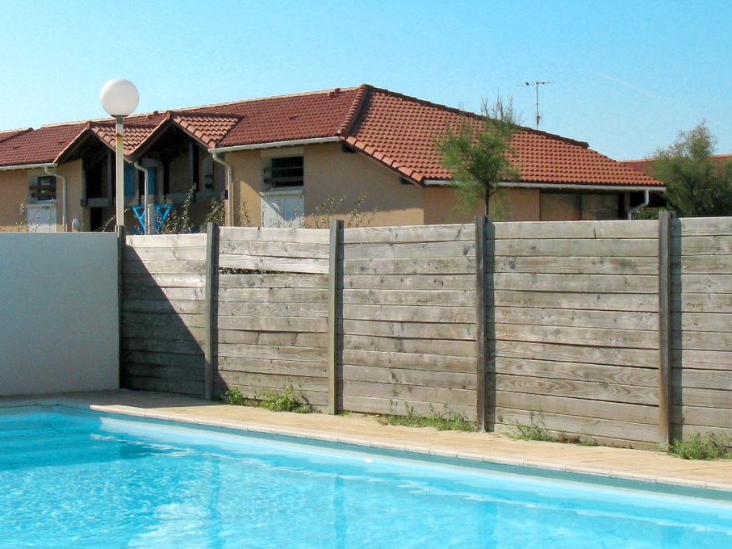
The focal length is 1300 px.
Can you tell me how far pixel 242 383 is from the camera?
15.7 m

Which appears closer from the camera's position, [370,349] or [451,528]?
[451,528]

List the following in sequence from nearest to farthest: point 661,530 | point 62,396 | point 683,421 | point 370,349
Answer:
point 661,530 → point 683,421 → point 370,349 → point 62,396

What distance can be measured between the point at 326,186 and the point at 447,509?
22.1m

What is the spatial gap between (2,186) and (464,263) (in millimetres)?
32017

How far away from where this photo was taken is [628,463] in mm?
10622

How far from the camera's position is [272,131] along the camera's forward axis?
33331mm

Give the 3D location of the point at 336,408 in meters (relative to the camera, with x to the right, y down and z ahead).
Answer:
(-0.32, 1.47, 14.38)

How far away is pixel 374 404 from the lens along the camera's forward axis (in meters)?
14.0

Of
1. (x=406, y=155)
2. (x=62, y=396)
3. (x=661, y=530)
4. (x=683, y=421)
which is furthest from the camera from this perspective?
(x=406, y=155)

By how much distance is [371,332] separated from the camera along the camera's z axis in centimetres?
1396

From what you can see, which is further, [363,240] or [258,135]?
[258,135]

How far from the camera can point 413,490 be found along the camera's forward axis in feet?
36.9

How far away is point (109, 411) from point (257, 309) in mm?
2053

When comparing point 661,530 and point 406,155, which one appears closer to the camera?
point 661,530

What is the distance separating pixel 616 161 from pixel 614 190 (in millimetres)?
1653

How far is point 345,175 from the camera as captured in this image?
32.0 metres

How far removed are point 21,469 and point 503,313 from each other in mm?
5026

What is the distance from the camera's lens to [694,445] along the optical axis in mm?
10849

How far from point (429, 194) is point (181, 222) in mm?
8955

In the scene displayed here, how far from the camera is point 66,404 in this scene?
632 inches

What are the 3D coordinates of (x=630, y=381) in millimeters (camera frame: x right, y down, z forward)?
(2347, 948, 11461)

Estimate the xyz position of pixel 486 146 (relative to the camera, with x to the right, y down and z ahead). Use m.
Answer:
(2.87, -3.04, 30.87)
